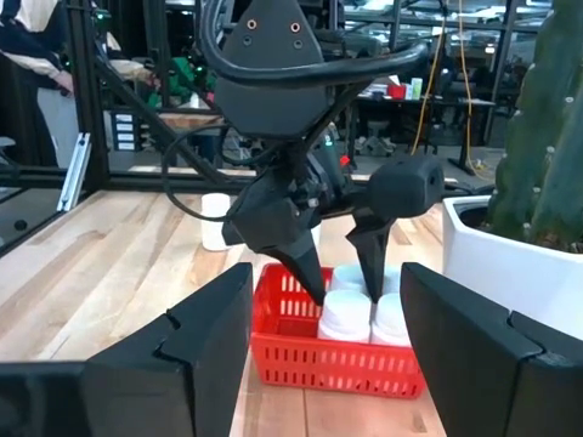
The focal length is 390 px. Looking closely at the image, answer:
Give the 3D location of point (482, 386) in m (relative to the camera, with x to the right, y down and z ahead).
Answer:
(0.035, 0.031, 0.071)

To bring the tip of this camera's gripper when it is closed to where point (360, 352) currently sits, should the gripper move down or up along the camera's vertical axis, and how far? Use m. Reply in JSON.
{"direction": "down", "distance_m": 0.077}

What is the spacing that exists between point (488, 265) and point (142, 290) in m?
0.345

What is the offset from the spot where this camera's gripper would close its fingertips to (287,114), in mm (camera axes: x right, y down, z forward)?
(-15, -78, 121)

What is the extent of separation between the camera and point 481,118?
14.314ft

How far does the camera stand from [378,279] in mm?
307

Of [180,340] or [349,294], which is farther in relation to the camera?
[349,294]

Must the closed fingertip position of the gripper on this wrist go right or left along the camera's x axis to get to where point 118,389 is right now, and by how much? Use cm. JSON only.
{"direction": "left", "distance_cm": 3.0}

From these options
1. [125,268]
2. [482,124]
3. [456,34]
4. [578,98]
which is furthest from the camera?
[482,124]

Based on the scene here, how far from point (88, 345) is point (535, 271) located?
35.7cm

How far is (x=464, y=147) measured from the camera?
14.093 ft

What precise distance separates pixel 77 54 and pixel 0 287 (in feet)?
1.404

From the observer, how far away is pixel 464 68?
4044mm

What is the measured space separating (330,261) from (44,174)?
1.994ft

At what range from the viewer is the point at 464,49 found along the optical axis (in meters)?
4.032

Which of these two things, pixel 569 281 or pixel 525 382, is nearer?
pixel 525 382

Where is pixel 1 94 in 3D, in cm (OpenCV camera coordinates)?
(-216.6, -93.1, 298.2)

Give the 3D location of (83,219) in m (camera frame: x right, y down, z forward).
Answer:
(-0.321, 0.001, 0.616)

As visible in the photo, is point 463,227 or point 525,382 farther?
point 463,227

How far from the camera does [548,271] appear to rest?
0.245m

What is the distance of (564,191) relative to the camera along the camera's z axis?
10.13 inches

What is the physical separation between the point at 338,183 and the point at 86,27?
0.588m

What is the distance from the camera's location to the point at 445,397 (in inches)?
3.31

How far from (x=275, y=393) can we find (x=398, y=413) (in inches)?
3.71

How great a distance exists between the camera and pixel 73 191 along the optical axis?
66.8cm

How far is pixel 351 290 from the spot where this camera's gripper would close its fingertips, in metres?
0.204

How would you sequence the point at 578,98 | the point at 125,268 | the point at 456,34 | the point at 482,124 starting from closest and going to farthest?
the point at 578,98, the point at 125,268, the point at 456,34, the point at 482,124
